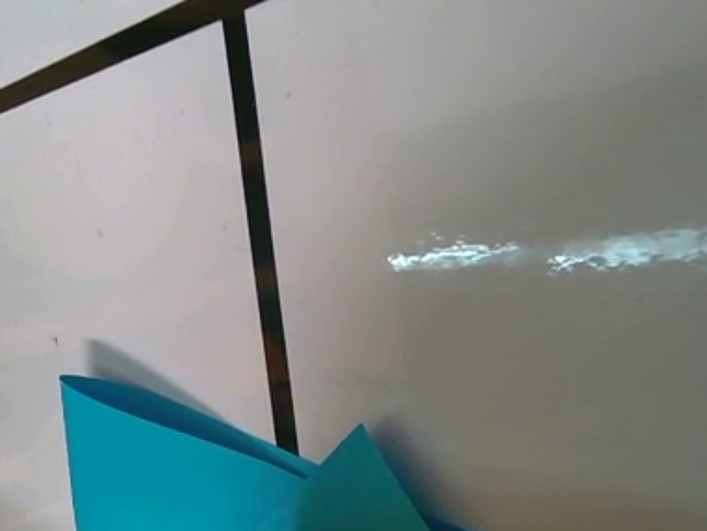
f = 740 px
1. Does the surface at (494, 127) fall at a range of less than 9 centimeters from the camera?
yes
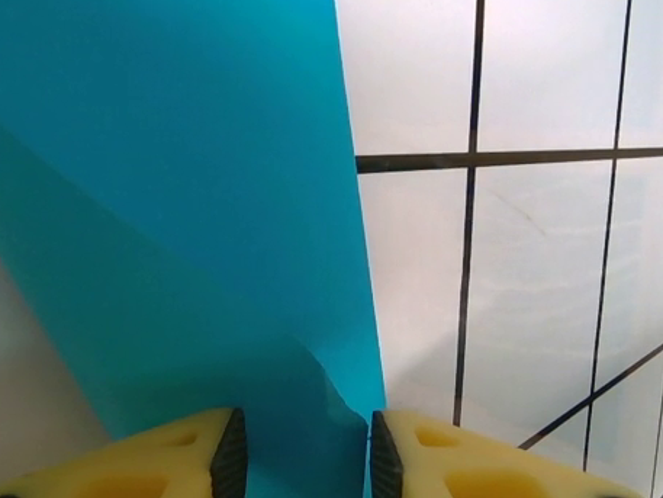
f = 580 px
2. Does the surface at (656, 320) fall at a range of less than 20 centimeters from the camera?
no
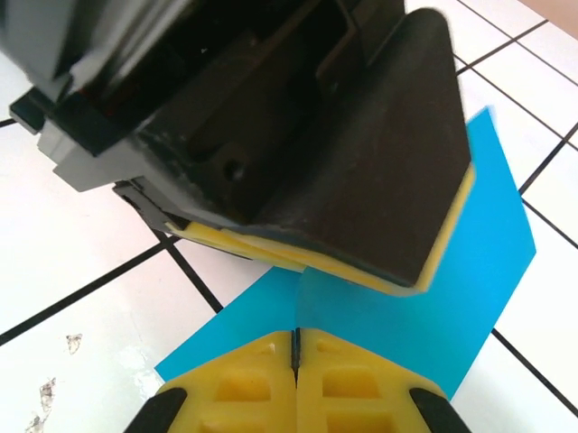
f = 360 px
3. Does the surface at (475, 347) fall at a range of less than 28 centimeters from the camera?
yes
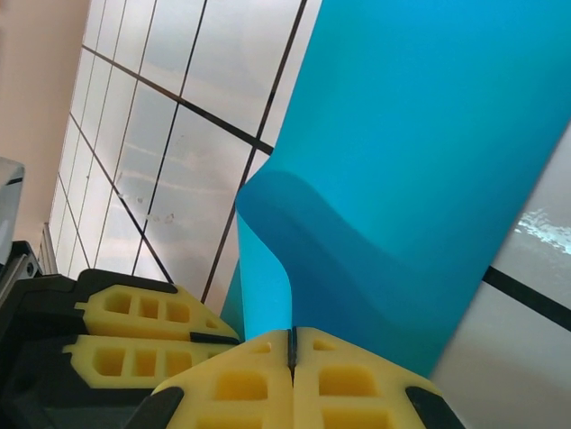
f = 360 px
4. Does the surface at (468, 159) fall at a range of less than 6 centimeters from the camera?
no
